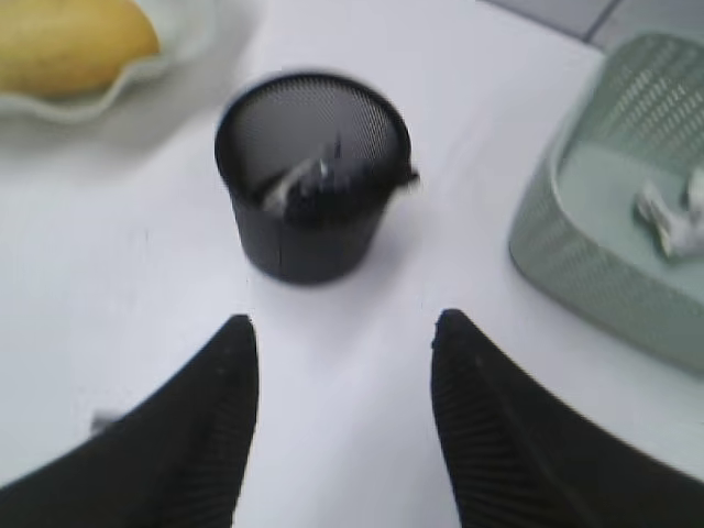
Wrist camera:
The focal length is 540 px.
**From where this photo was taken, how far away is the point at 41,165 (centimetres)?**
29.8 cm.

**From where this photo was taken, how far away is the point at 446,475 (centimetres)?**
26.7 cm.

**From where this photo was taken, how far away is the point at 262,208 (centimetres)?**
20.1 cm.

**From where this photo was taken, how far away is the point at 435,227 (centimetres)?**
31.1 cm.

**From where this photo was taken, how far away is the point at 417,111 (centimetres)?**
33.8 cm.

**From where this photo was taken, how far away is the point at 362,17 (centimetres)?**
36.4 cm.

